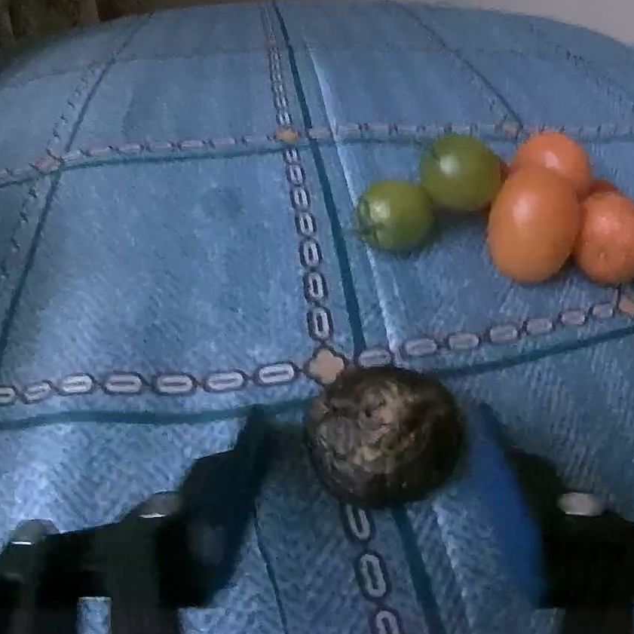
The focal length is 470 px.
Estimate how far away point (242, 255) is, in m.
0.17
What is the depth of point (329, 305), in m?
0.16
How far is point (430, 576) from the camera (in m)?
0.10
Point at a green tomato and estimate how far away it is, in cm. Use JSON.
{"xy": [457, 172], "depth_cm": 15.8}
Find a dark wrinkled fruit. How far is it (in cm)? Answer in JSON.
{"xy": [387, 430], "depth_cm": 10.6}
